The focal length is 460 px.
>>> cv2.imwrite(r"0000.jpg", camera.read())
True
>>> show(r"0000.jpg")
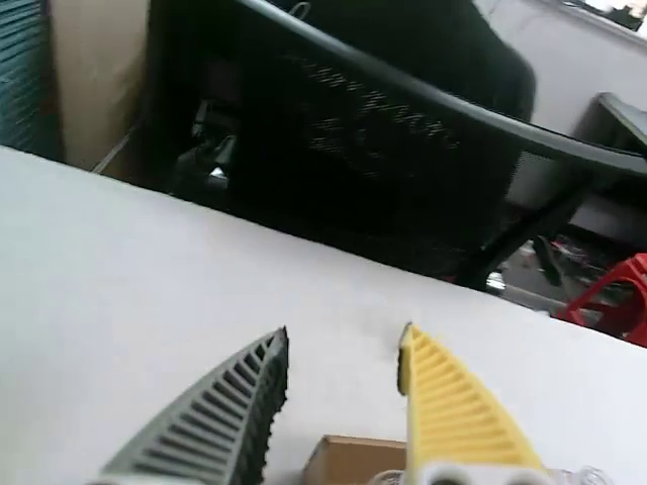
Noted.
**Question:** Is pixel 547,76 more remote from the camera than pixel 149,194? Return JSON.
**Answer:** {"estimate": true}

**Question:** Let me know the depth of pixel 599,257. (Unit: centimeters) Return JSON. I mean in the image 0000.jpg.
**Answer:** {"estimate_cm": 215.6}

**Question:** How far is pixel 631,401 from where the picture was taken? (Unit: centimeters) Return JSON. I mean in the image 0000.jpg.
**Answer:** {"estimate_cm": 44.7}

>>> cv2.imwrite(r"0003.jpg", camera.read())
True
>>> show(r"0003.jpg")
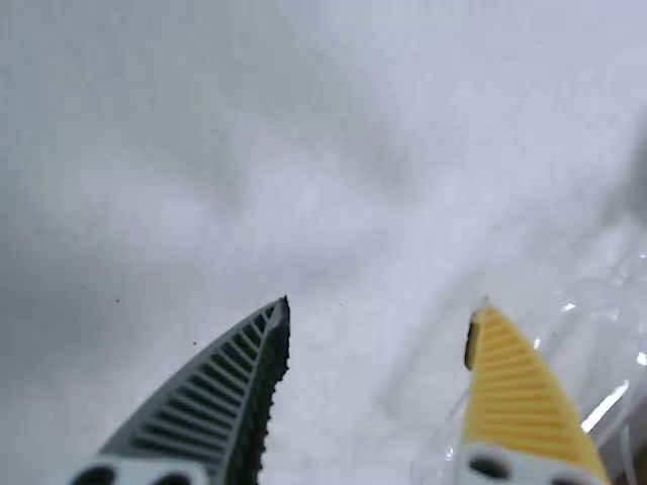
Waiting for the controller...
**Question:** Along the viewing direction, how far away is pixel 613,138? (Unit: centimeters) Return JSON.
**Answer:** {"estimate_cm": 13.7}

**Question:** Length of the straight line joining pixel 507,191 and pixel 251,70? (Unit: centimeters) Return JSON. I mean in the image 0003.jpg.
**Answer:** {"estimate_cm": 8.5}

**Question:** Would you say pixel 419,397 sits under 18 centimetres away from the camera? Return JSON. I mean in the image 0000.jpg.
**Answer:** {"estimate": true}

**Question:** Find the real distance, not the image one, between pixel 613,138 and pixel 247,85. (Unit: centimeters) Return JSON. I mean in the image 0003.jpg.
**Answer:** {"estimate_cm": 11.0}

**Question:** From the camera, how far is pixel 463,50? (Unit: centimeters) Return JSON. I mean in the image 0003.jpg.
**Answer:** {"estimate_cm": 12.8}

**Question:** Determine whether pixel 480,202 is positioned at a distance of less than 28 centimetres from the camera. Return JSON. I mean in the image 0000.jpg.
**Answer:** {"estimate": false}

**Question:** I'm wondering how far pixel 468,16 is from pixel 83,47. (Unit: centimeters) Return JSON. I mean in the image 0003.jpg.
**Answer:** {"estimate_cm": 10.5}

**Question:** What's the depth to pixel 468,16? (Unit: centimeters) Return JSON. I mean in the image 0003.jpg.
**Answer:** {"estimate_cm": 12.6}

